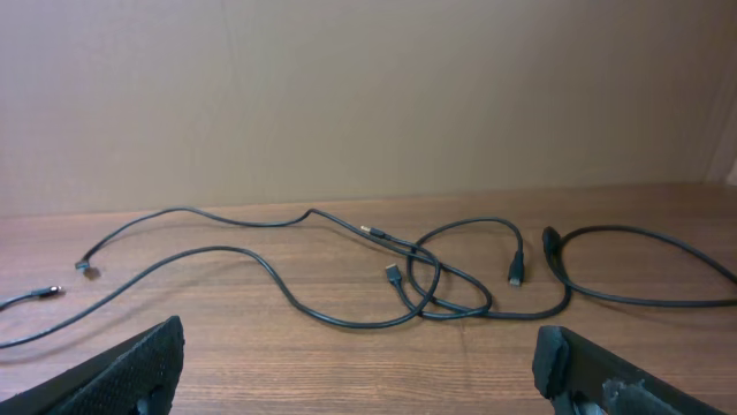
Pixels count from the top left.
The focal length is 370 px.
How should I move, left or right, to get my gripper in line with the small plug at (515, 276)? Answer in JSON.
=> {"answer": "right"}
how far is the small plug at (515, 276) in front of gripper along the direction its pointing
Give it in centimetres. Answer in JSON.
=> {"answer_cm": 26.4}
